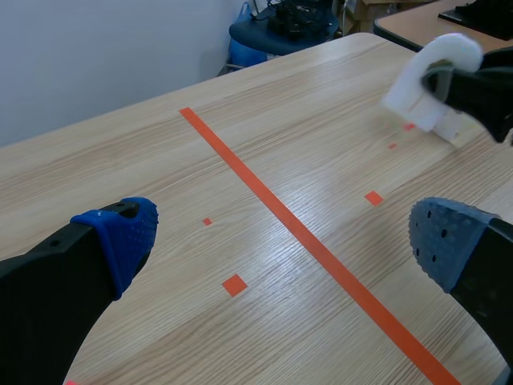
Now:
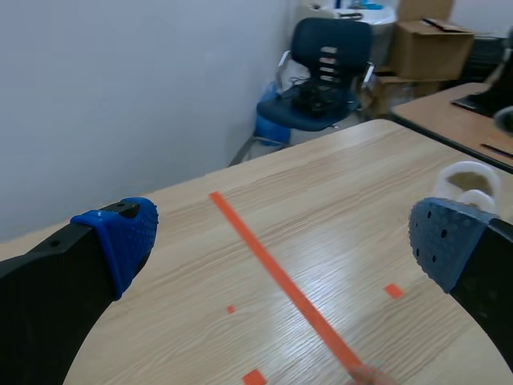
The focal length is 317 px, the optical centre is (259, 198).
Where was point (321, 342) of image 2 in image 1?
[301, 247]
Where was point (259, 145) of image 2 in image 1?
hidden
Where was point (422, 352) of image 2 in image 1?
[400, 252]
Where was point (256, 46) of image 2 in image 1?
out of view
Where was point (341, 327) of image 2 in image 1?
[321, 233]
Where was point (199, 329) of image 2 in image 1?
[176, 241]
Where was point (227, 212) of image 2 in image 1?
[200, 128]
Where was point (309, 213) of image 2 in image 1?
[288, 127]
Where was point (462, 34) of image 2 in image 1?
out of view
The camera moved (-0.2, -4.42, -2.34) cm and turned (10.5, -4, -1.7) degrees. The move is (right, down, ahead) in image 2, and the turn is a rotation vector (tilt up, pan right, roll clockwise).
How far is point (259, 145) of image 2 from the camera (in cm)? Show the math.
In image 1: hidden, so can't triangulate
Depth ≈ 205.4 cm
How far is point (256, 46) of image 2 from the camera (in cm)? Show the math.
In image 1: out of view, so can't triangulate
Depth ≈ 154.9 cm
